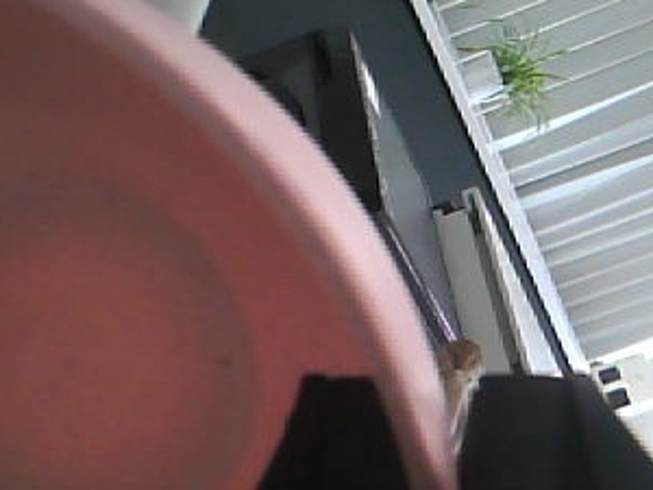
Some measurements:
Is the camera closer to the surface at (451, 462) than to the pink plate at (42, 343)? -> yes
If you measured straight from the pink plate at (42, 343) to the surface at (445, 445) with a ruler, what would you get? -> about 91 millimetres
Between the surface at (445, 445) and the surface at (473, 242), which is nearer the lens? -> the surface at (445, 445)
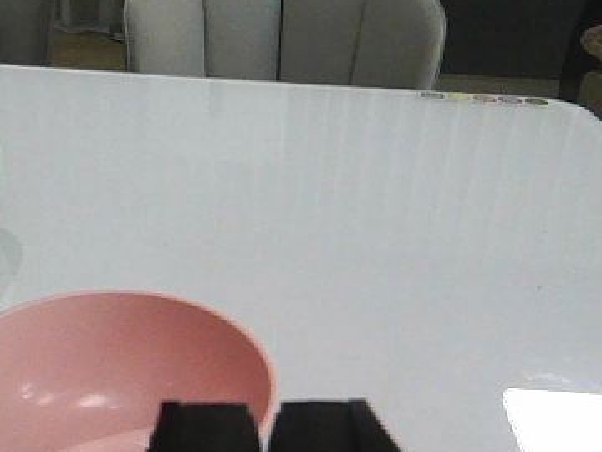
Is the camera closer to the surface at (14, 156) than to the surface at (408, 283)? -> no
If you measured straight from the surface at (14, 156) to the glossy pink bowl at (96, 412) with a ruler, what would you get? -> about 388 millimetres
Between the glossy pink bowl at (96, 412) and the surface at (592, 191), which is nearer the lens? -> the glossy pink bowl at (96, 412)
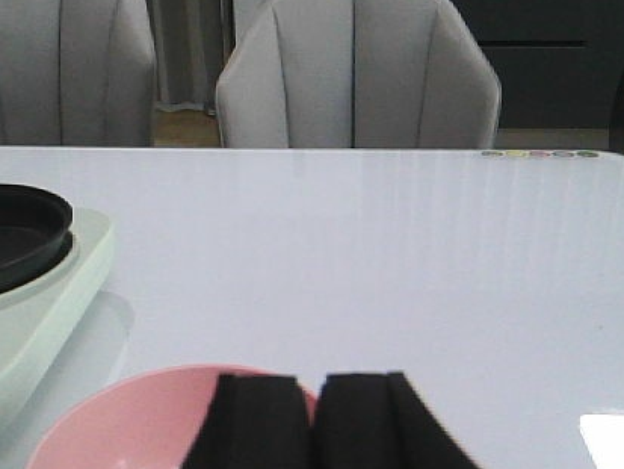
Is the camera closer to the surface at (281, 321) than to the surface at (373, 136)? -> yes
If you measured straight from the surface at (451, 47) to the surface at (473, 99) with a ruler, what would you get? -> about 106 millimetres
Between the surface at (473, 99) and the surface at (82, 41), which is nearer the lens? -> the surface at (473, 99)
